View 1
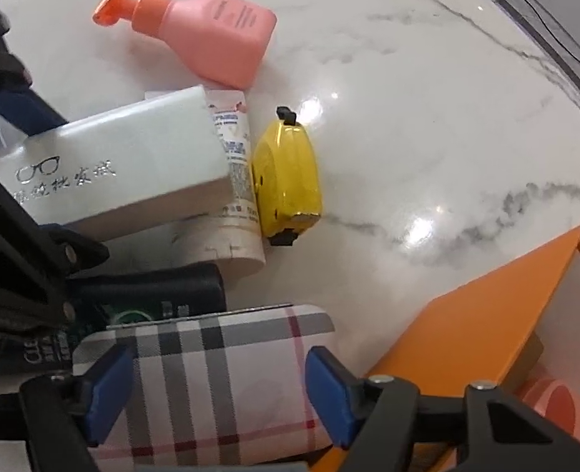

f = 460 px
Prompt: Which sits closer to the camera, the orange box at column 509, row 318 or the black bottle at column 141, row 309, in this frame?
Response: orange box

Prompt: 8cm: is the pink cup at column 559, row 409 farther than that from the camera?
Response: Yes

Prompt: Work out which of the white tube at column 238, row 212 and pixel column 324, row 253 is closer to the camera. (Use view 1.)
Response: white tube at column 238, row 212

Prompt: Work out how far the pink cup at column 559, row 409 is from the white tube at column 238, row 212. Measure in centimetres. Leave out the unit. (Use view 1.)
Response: 18

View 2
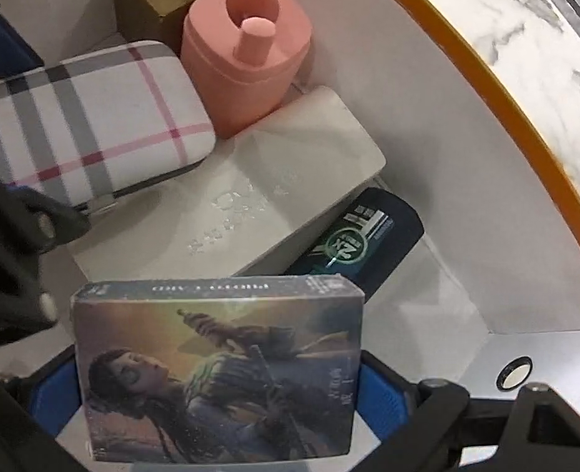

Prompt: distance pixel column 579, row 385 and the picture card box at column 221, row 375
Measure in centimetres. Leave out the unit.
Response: 16

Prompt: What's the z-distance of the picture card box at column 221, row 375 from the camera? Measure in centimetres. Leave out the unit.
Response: 12

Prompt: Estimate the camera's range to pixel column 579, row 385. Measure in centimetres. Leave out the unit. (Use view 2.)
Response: 17

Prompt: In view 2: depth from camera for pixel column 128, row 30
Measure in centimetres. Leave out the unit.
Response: 23

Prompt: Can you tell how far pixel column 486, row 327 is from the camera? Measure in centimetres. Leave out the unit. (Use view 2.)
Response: 27

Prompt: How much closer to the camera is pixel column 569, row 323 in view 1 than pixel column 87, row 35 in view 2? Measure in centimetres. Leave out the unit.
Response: 4

